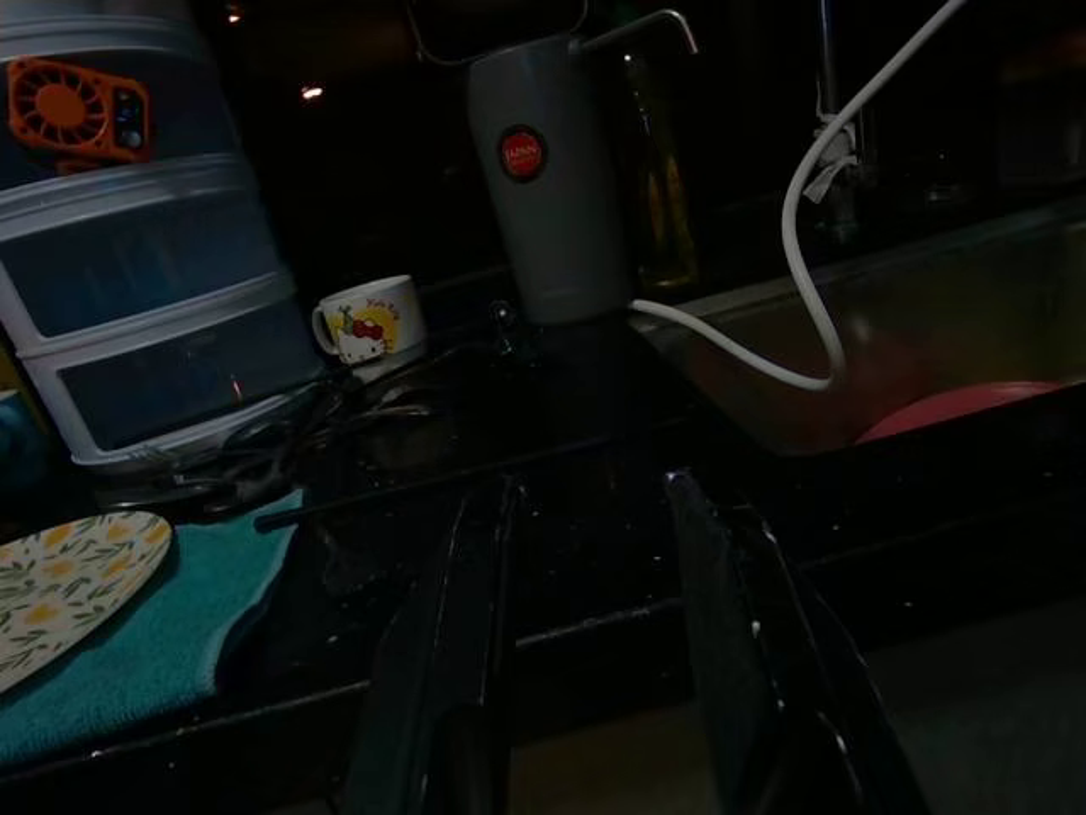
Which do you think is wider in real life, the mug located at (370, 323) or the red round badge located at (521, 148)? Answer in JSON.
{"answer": "mug"}
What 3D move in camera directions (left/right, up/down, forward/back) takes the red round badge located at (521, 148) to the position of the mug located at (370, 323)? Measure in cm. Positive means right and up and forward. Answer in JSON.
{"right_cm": -13.6, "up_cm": -15.4, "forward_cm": 1.1}
